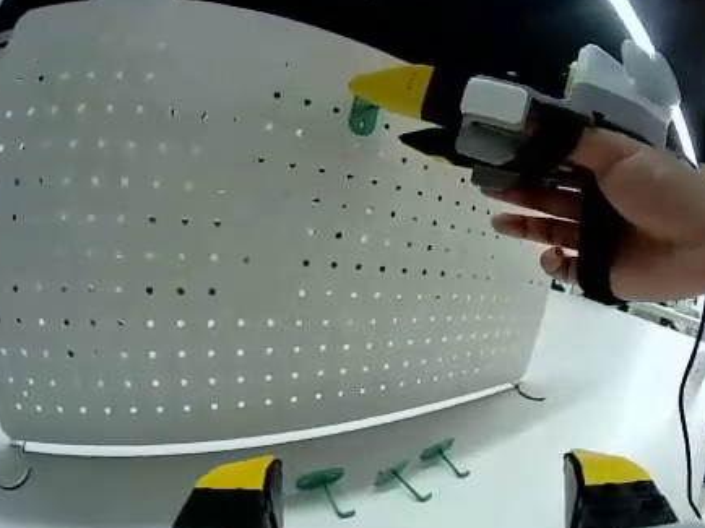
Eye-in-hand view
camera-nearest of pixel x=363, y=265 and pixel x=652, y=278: Pixel x=652, y=278.
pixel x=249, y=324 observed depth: 27.4 centimetres.
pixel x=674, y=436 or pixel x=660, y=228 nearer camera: Pixel x=660, y=228.
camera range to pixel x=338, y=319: 31.4 centimetres.
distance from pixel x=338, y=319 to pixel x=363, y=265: 5.4 centimetres.
